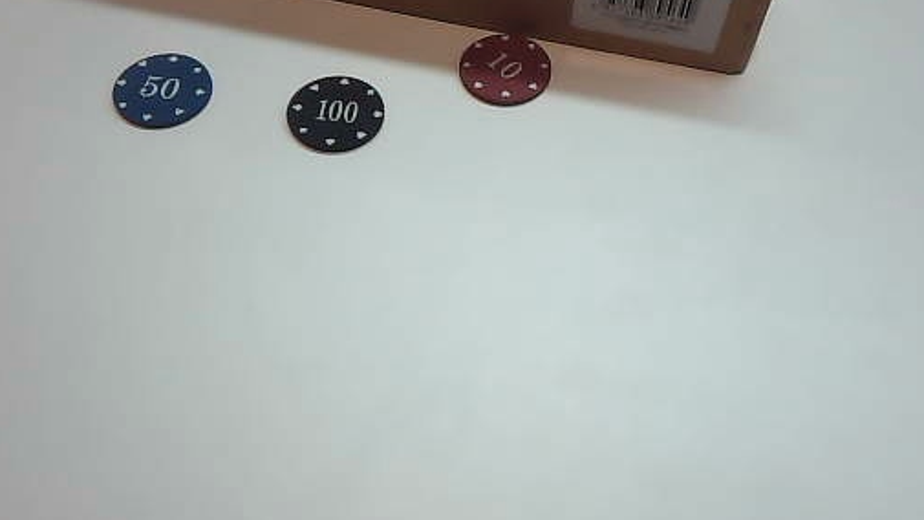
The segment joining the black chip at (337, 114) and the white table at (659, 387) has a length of 16.5 centimetres.
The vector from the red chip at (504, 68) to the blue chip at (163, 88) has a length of 13.8 centimetres.
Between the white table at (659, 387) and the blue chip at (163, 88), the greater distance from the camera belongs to the blue chip.
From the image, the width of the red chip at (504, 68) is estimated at 3.7 centimetres.
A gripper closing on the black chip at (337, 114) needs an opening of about 3.8 centimetres.
